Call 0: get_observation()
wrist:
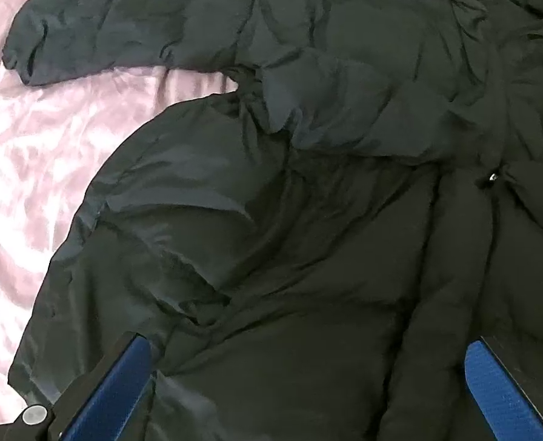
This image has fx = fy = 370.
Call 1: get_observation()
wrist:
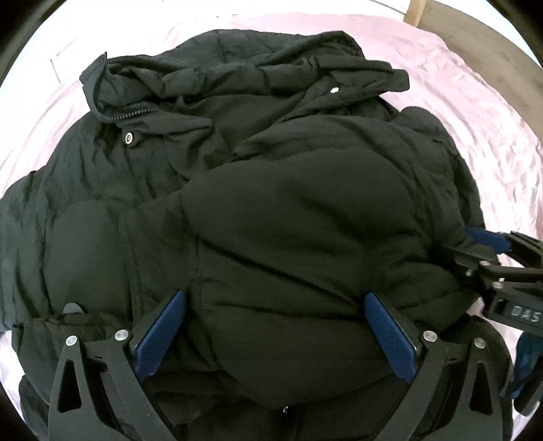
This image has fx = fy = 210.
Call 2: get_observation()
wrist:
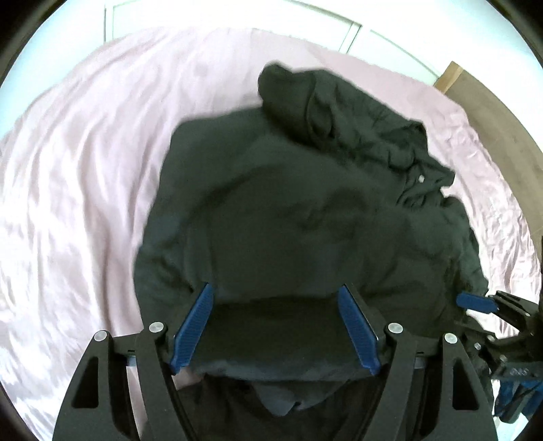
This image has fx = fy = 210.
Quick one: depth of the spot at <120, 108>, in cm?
23.4

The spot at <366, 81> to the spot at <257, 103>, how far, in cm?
51.7

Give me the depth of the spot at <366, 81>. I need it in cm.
54.9

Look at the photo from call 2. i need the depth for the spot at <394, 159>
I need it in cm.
31.1

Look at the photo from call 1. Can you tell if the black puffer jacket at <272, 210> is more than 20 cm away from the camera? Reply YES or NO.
NO

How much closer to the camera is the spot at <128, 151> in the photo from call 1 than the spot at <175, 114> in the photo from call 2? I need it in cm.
11.6

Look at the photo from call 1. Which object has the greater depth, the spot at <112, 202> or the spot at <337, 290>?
spot at <112, 202>

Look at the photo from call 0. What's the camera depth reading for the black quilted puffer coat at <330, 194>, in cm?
30.7

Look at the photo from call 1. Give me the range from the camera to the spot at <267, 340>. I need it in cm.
8.1

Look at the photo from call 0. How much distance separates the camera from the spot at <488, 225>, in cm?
24.6

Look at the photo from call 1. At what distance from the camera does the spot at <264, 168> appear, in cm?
9.8

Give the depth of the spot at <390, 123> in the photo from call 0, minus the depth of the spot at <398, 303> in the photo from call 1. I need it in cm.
19.0

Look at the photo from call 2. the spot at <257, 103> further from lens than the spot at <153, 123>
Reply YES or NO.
YES

